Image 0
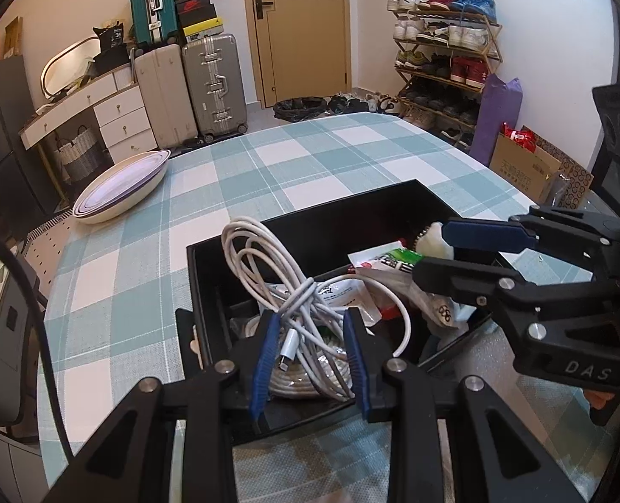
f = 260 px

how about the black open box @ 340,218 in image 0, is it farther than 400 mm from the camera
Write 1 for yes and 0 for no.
0
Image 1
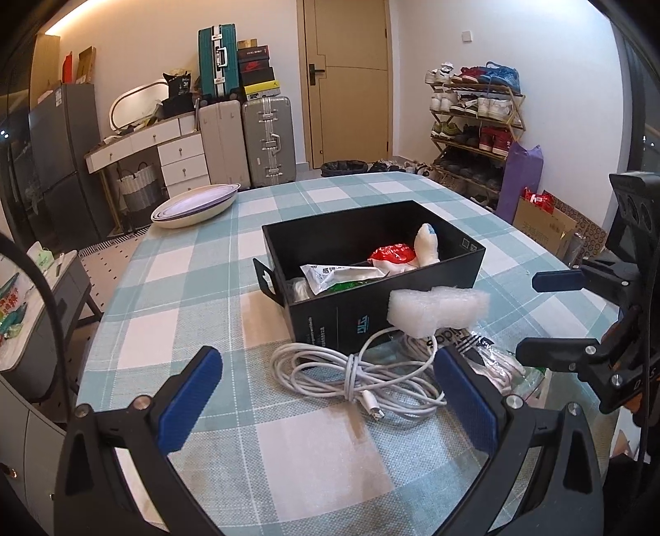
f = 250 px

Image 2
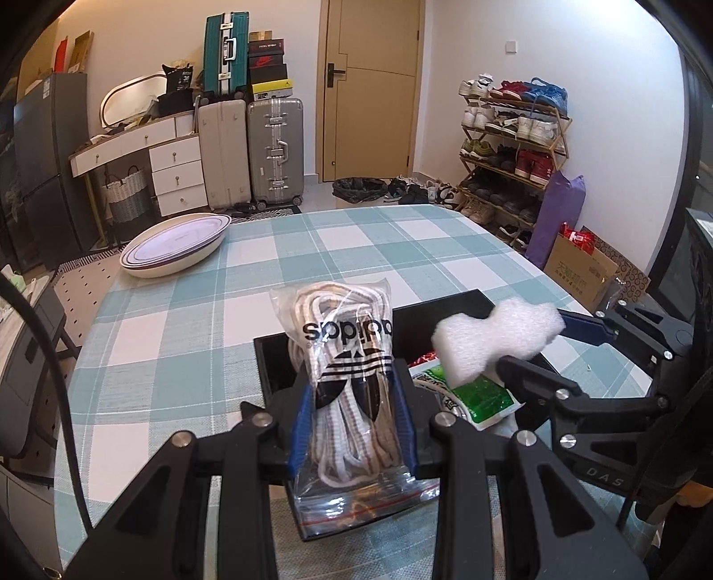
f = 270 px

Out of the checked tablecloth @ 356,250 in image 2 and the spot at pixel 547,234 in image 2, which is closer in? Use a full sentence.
Of the checked tablecloth @ 356,250 in image 2 and the spot at pixel 547,234 in image 2, the lower depth value goes to the checked tablecloth @ 356,250 in image 2.
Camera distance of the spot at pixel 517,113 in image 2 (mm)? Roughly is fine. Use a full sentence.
In camera coordinates, the spot at pixel 517,113 in image 2 has a depth of 1088 mm.
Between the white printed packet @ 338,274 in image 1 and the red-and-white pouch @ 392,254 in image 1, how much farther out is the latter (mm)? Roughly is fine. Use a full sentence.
The depth gap between the white printed packet @ 338,274 in image 1 and the farther red-and-white pouch @ 392,254 in image 1 is 41 mm.
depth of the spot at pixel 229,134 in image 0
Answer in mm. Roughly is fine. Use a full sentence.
Seen from the camera, the spot at pixel 229,134 in image 0 lies at a depth of 1590 mm.
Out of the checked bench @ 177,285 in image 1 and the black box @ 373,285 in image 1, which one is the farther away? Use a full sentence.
Of the checked bench @ 177,285 in image 1 and the black box @ 373,285 in image 1, the one with the larger depth is the checked bench.
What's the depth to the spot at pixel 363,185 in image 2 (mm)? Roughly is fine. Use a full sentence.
The distance between the camera and the spot at pixel 363,185 in image 2 comes out to 1264 mm.
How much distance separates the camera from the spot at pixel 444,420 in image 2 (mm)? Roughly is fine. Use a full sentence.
Seen from the camera, the spot at pixel 444,420 in image 2 lies at a depth of 75 mm.
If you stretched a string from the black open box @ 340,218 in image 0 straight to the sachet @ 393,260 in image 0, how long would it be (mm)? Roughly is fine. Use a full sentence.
The segment joining the black open box @ 340,218 in image 0 and the sachet @ 393,260 in image 0 has a length of 48 mm.
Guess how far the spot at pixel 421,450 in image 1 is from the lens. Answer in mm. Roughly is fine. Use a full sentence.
The spot at pixel 421,450 in image 1 appears at a camera distance of 133 mm.
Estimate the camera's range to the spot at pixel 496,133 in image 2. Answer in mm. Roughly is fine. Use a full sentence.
The spot at pixel 496,133 in image 2 appears at a camera distance of 1160 mm.
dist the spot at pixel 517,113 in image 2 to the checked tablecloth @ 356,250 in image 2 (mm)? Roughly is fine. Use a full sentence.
The 3D distance between the spot at pixel 517,113 in image 2 and the checked tablecloth @ 356,250 in image 2 comes to 1498 mm.
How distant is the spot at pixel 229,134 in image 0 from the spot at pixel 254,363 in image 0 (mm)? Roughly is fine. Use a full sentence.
The spot at pixel 254,363 in image 0 and the spot at pixel 229,134 in image 0 sit about 1804 mm from each other.
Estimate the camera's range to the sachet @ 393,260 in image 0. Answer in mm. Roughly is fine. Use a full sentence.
The z-distance from the camera to the sachet @ 393,260 in image 0 is 165 mm.
